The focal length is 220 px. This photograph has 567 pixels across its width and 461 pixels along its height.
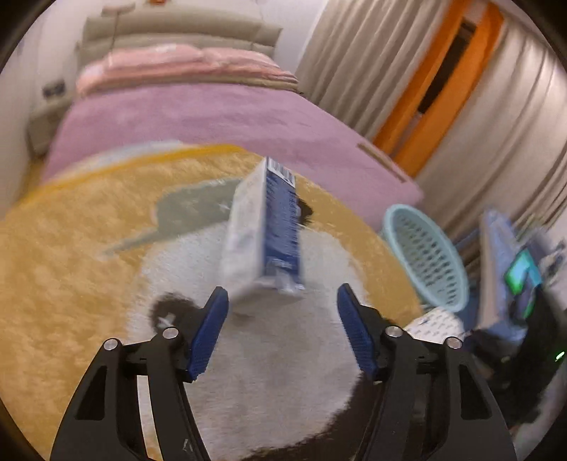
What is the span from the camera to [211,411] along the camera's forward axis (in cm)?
11.0

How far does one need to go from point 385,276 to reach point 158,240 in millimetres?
249

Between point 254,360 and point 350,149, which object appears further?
point 350,149

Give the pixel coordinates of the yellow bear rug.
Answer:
[70,255]

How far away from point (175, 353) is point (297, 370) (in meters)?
0.119

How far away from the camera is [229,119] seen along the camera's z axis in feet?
2.640

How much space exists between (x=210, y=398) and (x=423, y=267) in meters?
0.565

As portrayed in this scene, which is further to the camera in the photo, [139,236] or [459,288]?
[459,288]

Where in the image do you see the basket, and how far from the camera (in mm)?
(428,259), 477 mm

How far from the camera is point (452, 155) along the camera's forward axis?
49.73 inches

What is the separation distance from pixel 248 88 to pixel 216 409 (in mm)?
1616

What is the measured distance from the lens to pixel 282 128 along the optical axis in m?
0.903

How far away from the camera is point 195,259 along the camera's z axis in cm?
17.7

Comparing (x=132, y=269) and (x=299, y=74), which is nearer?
(x=132, y=269)

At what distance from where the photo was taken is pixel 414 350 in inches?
2.37

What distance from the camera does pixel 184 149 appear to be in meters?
0.253

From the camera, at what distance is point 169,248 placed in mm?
174

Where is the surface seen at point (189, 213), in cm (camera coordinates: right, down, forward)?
(-9.2, -2.2, 20.2)

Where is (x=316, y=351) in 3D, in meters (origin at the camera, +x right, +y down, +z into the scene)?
(0.028, 0.097, 0.164)
